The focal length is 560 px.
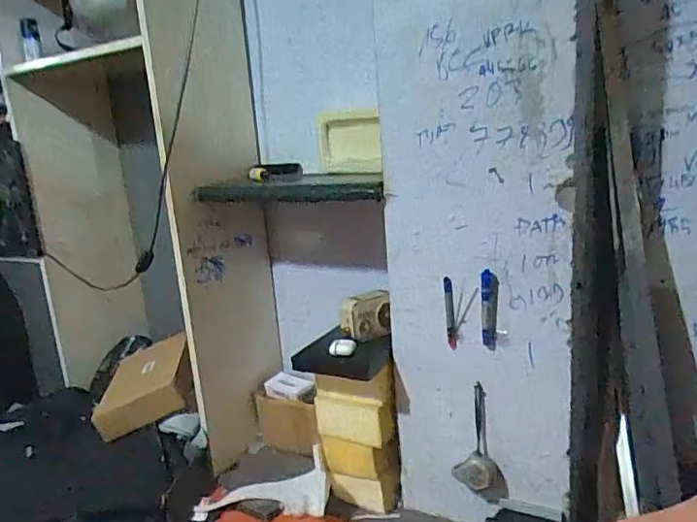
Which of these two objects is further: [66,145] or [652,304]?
[66,145]

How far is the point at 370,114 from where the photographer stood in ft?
3.734

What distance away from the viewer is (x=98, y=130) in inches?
56.58

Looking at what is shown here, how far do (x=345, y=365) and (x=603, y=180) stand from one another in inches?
24.16

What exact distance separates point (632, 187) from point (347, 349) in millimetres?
621

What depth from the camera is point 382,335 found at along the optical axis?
3.572ft

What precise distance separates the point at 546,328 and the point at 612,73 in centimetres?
63.7

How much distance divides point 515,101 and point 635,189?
0.312 m

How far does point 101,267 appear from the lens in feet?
5.471

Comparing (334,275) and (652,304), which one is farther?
(334,275)

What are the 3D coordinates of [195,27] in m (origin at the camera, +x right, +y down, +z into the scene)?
(-0.300, -0.457, 1.102)

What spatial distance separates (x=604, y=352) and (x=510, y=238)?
0.306 m

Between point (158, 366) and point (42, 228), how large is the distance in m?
0.538

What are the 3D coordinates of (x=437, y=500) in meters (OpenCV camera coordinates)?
(0.168, 0.452, 1.063)

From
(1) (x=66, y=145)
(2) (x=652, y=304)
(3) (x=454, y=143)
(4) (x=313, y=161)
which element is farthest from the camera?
(1) (x=66, y=145)

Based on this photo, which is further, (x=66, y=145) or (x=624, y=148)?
(x=66, y=145)

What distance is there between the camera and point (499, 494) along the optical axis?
1007 millimetres

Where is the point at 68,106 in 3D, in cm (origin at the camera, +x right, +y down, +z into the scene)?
(-68.3, -37.8, 137.2)

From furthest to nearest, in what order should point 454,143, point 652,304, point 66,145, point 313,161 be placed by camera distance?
point 66,145, point 313,161, point 652,304, point 454,143

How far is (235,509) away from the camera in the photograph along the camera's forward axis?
114.3 centimetres

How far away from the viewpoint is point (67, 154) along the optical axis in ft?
4.793

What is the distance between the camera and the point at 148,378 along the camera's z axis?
1333 millimetres

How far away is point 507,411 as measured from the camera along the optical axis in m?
0.989
